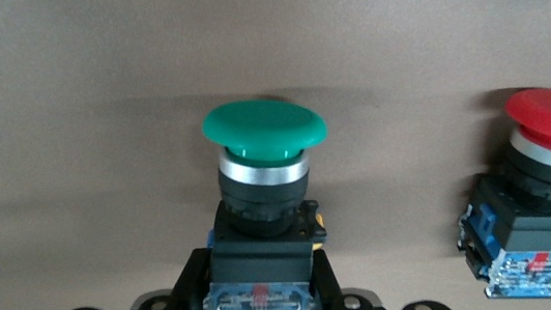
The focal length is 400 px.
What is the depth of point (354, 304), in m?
0.12
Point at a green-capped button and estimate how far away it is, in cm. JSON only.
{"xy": [259, 131], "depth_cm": 11.7}
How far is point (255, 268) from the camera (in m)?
0.13
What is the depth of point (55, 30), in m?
0.13
